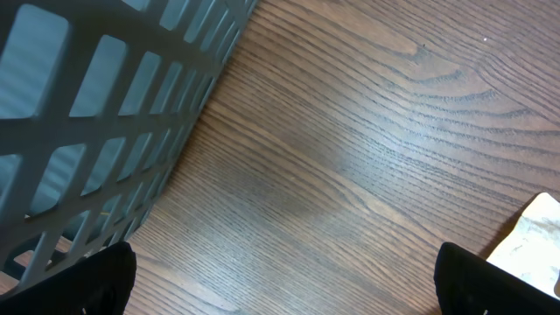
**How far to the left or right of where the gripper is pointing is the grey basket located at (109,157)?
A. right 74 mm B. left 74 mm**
B.

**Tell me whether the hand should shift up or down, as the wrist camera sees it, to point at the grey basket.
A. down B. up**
B.

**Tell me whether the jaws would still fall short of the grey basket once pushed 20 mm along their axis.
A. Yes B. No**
A.

